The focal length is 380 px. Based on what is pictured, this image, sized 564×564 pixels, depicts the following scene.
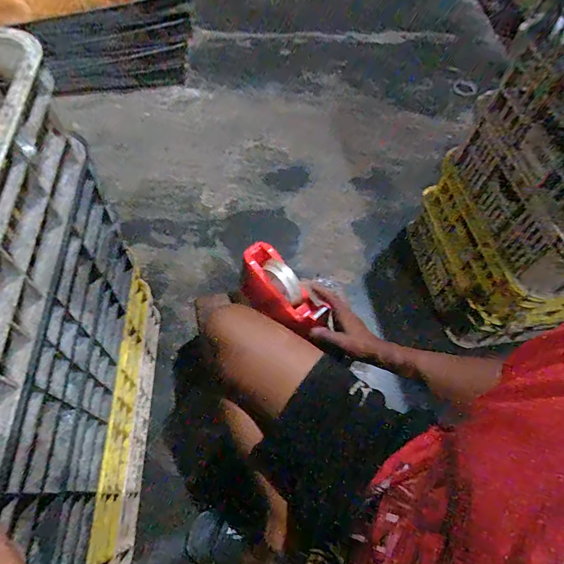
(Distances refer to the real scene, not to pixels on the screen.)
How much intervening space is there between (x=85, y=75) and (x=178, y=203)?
706mm

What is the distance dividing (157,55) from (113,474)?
1.399 meters

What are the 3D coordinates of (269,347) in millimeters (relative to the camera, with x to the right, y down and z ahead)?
(-21, 111, 624)

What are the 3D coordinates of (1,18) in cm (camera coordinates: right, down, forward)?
(-99.0, -92.0, 135.1)

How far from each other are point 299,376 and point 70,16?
1460 mm

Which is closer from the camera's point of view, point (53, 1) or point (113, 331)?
point (113, 331)

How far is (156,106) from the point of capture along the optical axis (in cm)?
146.5

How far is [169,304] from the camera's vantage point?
3.221ft

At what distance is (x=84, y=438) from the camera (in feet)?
1.646

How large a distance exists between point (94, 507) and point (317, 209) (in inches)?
41.42

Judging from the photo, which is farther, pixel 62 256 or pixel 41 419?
pixel 62 256

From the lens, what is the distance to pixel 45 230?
0.412 m

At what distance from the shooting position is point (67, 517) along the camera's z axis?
1.475ft

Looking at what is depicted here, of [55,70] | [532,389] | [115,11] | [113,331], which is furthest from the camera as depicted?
[55,70]

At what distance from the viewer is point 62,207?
0.453 m

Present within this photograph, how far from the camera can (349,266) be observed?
3.936 feet

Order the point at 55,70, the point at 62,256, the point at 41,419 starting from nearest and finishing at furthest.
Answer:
the point at 41,419 → the point at 62,256 → the point at 55,70

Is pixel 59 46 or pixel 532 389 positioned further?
pixel 59 46

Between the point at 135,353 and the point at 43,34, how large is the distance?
1.275 meters

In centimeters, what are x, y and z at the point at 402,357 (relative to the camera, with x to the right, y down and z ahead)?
(19.2, 12.3, 60.5)

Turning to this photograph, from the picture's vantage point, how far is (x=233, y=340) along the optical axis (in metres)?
0.622

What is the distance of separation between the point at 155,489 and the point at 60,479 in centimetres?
39.8

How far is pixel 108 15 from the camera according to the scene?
1303mm
